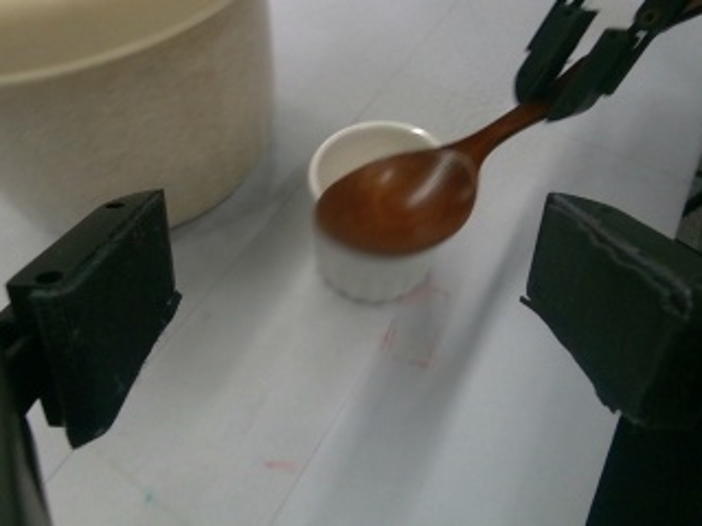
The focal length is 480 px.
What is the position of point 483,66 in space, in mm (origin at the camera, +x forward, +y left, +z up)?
(353, -96, 143)

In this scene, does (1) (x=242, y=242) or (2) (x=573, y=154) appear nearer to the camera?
(1) (x=242, y=242)

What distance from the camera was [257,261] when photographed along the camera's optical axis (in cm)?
26.2

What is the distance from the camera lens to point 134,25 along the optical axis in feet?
0.484

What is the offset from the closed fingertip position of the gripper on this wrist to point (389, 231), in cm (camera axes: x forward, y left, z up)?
(8.4, -1.7, 0.8)

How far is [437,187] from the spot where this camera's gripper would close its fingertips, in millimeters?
92

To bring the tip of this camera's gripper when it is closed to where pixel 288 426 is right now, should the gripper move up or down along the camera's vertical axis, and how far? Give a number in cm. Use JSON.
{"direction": "down", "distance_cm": 8.0}

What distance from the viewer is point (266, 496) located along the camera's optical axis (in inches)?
7.90

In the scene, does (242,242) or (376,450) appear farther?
(242,242)

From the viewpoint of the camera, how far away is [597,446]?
216 millimetres

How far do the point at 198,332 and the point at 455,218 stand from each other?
0.139 meters

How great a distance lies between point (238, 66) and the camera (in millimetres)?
210

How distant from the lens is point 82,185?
0.671 ft

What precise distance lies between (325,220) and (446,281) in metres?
0.090

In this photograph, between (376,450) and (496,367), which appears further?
(496,367)

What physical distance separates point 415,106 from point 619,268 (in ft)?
0.892

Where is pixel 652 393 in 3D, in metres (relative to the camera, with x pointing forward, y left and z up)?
(0.075, -0.046, -0.020)

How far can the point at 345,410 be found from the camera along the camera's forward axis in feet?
0.726

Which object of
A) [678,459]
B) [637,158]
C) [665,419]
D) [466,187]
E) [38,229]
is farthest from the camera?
[637,158]

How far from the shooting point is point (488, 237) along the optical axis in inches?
10.79

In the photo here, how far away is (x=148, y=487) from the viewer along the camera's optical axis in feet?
0.656

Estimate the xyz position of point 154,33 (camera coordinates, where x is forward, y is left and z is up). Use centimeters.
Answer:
(15.3, 6.5, 7.6)

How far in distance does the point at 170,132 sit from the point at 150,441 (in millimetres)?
139

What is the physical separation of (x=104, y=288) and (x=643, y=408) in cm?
8.7

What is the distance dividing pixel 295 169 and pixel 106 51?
15.5cm

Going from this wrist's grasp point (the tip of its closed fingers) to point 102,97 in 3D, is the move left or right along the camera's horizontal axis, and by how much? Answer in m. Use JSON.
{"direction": "left", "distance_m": 0.090}

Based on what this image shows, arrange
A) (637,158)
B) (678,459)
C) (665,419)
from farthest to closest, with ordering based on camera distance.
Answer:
(637,158)
(678,459)
(665,419)
